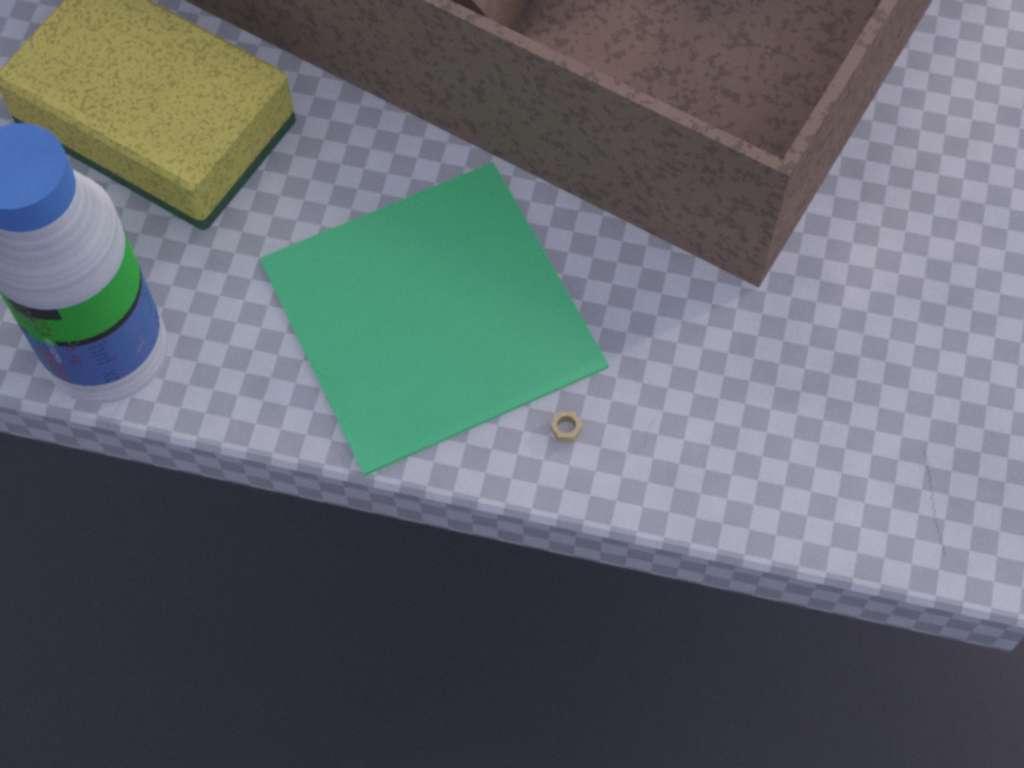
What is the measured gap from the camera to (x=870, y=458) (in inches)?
22.52

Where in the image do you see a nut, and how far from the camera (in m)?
[566,418], 0.576 m

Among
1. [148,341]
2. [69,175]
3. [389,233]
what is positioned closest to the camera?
[69,175]

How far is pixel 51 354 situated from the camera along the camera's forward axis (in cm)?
55.0

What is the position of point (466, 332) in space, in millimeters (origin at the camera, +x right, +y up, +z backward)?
(-16, 18, -591)

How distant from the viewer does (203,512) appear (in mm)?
1355

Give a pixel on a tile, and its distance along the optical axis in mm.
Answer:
(431, 317), 594 mm

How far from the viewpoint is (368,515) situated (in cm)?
135.3

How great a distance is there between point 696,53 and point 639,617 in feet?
2.437

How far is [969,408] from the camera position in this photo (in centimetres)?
58.0

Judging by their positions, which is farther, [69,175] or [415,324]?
[415,324]

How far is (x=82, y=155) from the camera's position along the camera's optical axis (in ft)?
2.035

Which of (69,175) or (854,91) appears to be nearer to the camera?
(69,175)

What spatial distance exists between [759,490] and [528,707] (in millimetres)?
752

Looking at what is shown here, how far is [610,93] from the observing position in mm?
550

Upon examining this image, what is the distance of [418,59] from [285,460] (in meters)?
0.154

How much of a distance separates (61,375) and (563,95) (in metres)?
0.198

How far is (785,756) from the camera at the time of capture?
1.266 metres

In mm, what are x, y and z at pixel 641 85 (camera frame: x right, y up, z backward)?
(50, 115, -636)
